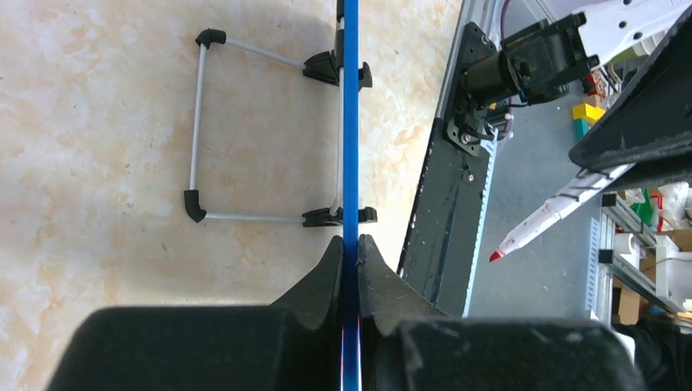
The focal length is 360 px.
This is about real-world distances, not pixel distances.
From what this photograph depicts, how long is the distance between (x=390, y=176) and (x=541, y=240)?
0.336 metres

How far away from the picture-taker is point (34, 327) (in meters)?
0.223

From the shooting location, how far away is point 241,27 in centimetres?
32.4

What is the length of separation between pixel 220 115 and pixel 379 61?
20.4 cm

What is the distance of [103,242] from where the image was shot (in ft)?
0.813

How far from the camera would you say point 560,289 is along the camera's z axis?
61.0 cm

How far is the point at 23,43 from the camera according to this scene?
0.769 feet

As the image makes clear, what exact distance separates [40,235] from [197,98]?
0.143 m

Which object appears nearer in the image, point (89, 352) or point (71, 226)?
point (89, 352)

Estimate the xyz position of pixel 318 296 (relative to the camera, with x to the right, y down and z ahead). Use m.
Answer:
(-0.006, 0.023, 0.084)

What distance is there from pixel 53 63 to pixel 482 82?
1.443 ft

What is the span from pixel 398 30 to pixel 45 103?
0.363 meters

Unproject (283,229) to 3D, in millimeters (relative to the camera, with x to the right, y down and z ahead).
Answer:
(-56, 31, 327)

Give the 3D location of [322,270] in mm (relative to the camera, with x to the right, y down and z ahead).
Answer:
(-7, 21, 102)

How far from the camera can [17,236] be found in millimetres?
223

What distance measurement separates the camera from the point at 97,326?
3.5 centimetres

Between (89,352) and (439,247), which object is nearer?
(89,352)

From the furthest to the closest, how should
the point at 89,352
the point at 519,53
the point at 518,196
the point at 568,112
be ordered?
1. the point at 568,112
2. the point at 518,196
3. the point at 519,53
4. the point at 89,352

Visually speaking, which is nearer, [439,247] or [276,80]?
[276,80]

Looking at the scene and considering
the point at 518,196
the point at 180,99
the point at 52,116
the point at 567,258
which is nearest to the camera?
the point at 52,116

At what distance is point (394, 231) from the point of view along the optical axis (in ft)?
1.333

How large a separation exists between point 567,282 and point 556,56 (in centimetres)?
42.2

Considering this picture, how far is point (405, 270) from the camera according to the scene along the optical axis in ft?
1.337
